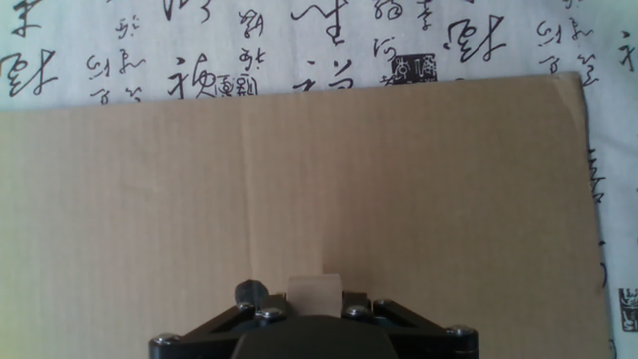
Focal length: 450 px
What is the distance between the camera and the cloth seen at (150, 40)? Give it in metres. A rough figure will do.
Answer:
0.31 metres.
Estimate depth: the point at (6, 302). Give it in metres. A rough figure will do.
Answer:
0.29 metres.
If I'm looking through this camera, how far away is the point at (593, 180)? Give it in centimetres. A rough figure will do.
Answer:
31 centimetres.
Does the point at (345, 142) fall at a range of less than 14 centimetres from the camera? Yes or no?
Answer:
No.
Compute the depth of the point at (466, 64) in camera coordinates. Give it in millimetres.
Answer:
309 millimetres.
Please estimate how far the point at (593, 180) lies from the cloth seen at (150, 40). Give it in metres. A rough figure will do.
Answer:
0.32 metres.
